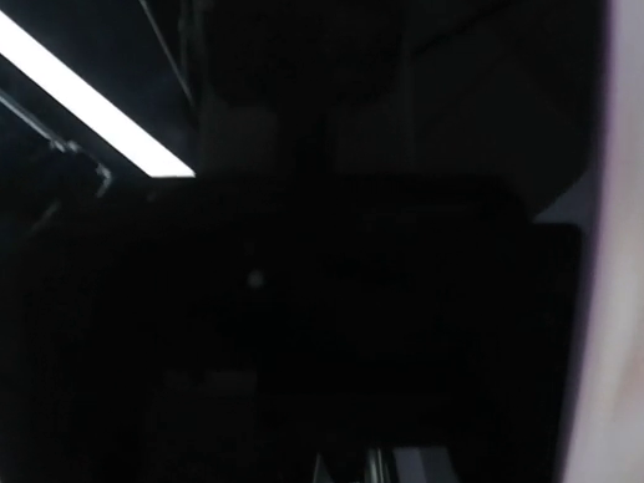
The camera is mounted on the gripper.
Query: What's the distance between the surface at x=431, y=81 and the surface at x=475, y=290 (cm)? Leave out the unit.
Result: 2.3
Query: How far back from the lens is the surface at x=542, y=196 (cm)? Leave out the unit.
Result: 6.2
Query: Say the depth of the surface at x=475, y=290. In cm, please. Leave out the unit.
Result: 6.7
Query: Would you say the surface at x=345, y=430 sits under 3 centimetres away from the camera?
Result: nope
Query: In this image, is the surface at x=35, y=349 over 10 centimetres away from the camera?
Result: nope
